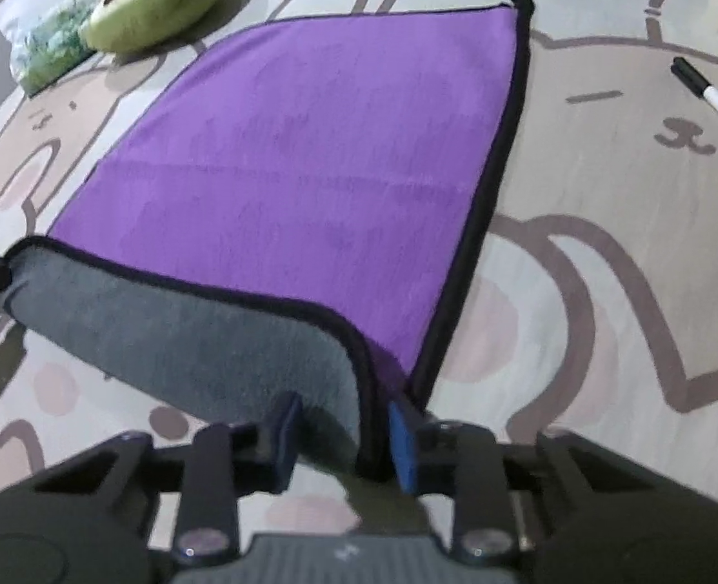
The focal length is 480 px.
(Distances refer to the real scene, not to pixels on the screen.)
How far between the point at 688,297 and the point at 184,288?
22.1 centimetres

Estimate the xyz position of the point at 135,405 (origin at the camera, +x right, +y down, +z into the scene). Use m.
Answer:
(-0.104, 0.053, 0.203)

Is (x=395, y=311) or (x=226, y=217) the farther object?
(x=226, y=217)

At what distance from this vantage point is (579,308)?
172mm

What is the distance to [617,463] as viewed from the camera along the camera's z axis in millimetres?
74

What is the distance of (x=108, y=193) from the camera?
0.970 ft

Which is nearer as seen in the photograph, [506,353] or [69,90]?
[506,353]

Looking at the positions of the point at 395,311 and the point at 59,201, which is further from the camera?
the point at 59,201

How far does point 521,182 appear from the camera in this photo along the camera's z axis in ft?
0.70

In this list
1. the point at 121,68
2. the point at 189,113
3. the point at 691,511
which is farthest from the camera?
the point at 121,68

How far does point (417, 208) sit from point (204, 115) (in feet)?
0.62

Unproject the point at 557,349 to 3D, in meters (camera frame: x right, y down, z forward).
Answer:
(0.074, 0.021, 0.166)

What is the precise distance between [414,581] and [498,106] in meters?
0.24

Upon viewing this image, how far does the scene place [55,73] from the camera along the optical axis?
515 mm

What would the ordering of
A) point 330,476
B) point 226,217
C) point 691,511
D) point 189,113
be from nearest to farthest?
point 691,511, point 330,476, point 226,217, point 189,113

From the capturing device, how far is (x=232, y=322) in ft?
0.63

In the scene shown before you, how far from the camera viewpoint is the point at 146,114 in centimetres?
34.6

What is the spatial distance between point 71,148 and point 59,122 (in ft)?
0.32

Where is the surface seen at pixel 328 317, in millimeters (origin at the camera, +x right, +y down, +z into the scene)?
(-11, 9, 176)

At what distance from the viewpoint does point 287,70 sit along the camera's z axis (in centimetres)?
31.6

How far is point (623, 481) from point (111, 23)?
0.54 m

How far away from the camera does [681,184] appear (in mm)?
187

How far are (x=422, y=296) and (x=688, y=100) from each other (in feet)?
0.66
